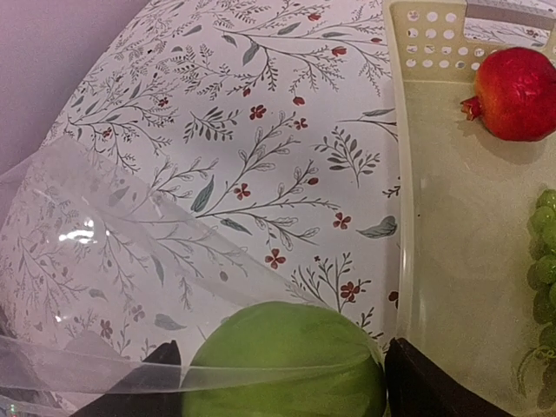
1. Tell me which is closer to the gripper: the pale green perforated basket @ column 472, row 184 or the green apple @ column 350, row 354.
green apple
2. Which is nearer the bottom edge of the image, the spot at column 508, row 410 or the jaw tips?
the spot at column 508, row 410
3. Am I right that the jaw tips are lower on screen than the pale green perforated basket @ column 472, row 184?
yes
